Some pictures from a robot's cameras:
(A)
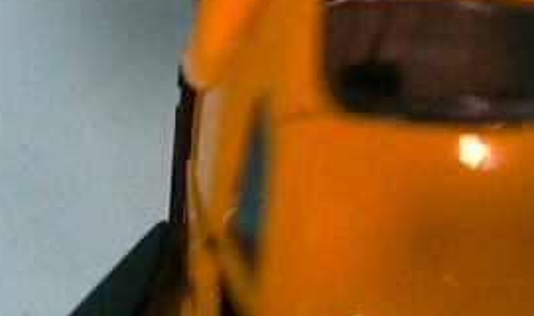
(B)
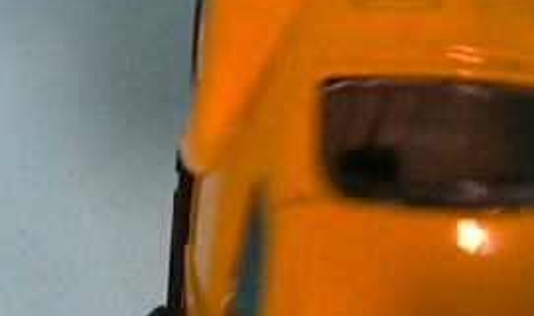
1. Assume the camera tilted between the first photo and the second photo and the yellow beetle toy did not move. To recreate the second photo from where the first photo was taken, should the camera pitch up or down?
up
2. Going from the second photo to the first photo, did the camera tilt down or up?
down
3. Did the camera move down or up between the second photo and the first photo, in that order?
down
